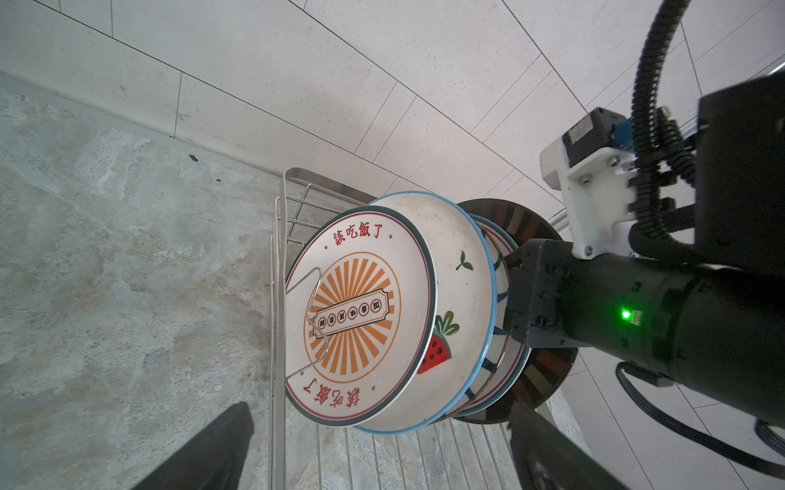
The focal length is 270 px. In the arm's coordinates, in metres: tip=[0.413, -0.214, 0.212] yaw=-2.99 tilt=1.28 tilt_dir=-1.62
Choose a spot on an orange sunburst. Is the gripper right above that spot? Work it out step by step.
Orange sunburst: at (353, 313)
Spot straight below the gripper: (278, 466)
Error right in the picture ≈ 0.042 m
Error up in the picture ≈ 0.110 m
Picture right, in the arm's axes = (cos(yaw), sin(yaw)) = (cos(-2.99), sin(-2.99)) = (-0.989, -0.151)
Picture up, in the arm's axes = (-sin(yaw), cos(yaw)) = (0.151, -0.989)
Move = error right × picture right + error up × picture up = 0.042 × (-0.989, -0.151) + 0.110 × (0.151, -0.989) = (-0.025, -0.115) m
Target = tip + move = (0.413, -0.214) + (-0.025, -0.115) = (0.388, -0.329) m
Distance to move = √((-0.025)² + (-0.115)²) = 0.118 m
Lined up (within 0.02 m)? 0.118 ≥ 0.02, so no
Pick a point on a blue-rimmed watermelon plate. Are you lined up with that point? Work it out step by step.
Blue-rimmed watermelon plate: at (463, 297)
Spot straight below the gripper: (278, 466)
Error right in the picture ≈ 0.100 m
Error up in the picture ≈ 0.102 m
Picture right, in the arm's axes = (cos(yaw), sin(yaw)) = (cos(-2.99), sin(-2.99)) = (-0.989, -0.151)
Picture up, in the arm's axes = (-sin(yaw), cos(yaw)) = (0.151, -0.989)
Move = error right × picture right + error up × picture up = 0.100 × (-0.989, -0.151) + 0.102 × (0.151, -0.989) = (-0.083, -0.116) m
Target = tip + move = (0.413, -0.214) + (-0.083, -0.116) = (0.330, -0.330) m
Distance to move = √((-0.083)² + (-0.116)²) = 0.143 m
Lined up (within 0.02 m)? 0.143 ≥ 0.02, so no
